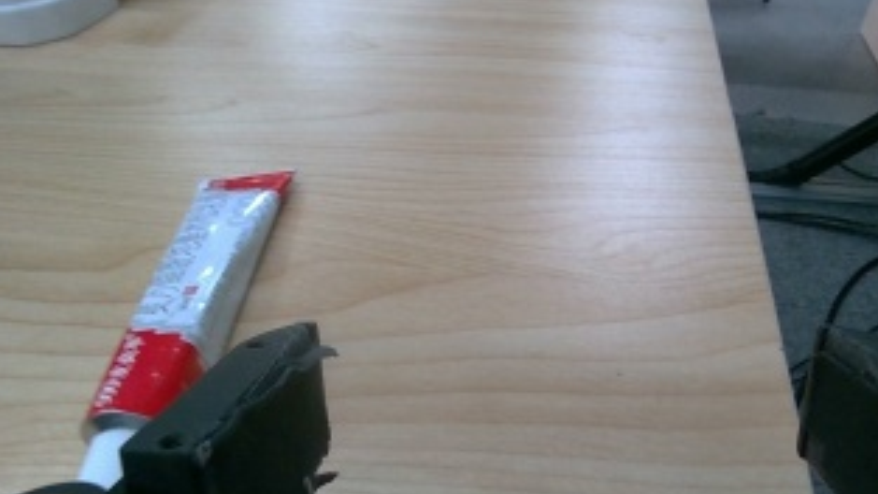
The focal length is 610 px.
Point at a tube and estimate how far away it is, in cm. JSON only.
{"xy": [194, 287], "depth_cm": 16.7}
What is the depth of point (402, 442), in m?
0.154
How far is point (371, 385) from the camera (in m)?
0.165
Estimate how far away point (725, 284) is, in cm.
18.9
